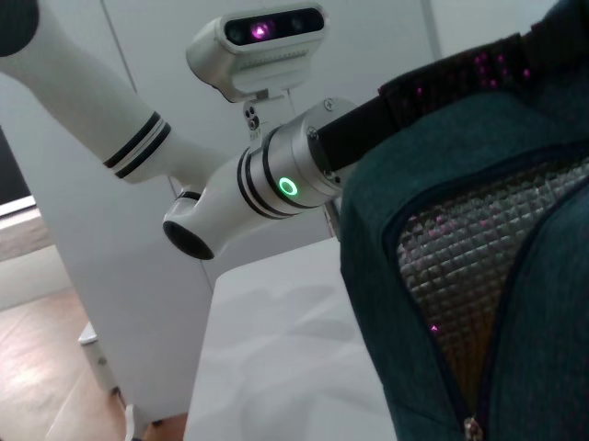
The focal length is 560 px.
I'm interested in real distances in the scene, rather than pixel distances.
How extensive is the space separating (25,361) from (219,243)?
7.480 feet

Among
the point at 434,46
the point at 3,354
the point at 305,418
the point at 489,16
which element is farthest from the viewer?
the point at 3,354

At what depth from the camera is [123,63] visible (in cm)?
135.9

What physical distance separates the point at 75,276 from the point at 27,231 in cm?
220.4

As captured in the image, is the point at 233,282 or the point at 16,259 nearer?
the point at 233,282

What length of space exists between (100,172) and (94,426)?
2.711ft

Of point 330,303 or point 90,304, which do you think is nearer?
point 330,303

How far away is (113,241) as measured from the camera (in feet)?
4.912

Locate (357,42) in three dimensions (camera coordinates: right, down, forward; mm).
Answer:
(135, -430, 1335)

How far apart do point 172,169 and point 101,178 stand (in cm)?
110.7

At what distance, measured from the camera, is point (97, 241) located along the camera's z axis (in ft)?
4.912

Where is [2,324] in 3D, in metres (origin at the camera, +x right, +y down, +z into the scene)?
(-1.507, 0.518, 2.841)

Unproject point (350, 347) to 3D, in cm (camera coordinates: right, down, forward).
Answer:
(4.0, 10.2, 45.3)

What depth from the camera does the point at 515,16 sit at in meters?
0.916

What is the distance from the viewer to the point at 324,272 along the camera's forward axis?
0.620 metres

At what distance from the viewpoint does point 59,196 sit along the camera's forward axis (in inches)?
57.67

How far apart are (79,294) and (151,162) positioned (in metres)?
1.249

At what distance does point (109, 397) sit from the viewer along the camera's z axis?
6.161 ft

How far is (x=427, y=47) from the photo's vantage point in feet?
4.381

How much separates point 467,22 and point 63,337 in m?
2.129

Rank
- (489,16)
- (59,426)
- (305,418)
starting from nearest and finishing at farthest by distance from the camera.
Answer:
(305,418)
(489,16)
(59,426)

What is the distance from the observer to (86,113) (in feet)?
1.302

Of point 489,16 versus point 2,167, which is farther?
point 2,167
